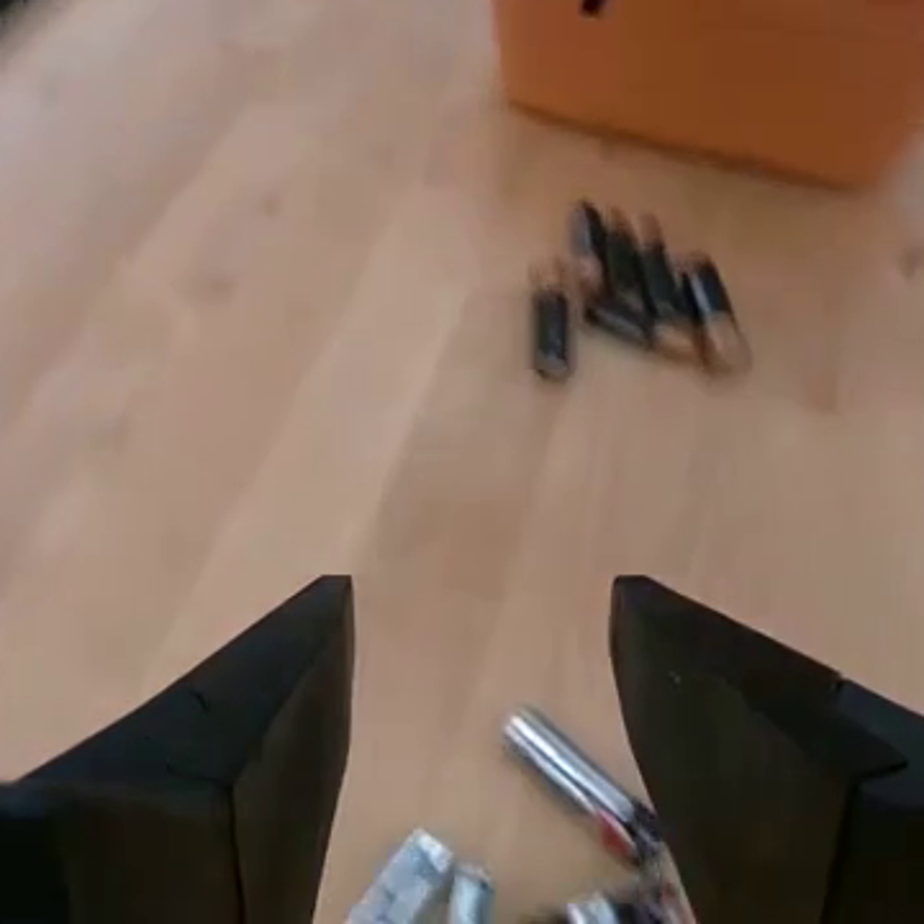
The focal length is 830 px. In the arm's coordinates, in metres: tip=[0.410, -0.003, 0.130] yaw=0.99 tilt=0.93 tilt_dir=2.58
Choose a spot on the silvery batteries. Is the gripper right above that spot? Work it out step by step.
Silvery batteries: at (568, 781)
Going straight down, the gripper lands at: (471, 821)
Gap right in the picture ~ 0.026 m
Gap up in the picture ~ 0.010 m
Picture right, in the arm's axes = (cos(yaw), sin(yaw)) = (cos(0.99), sin(0.99)) = (0.549, 0.836)
Picture up, in the arm's axes = (-sin(yaw), cos(yaw)) = (-0.836, 0.549)
Move = gap right * picture right + gap up * picture up = 0.026 * (0.549, 0.836) + 0.010 * (-0.836, 0.549) = (0.006, 0.027) m
New position = tip + move = (0.410, -0.003) + (0.006, 0.027) = (0.416, 0.024) m
Distance to move = sqrt(0.006**2 + 0.027**2) = 0.028 m
Lined up (within 0.02 m)? 0.028 >= 0.02, so no
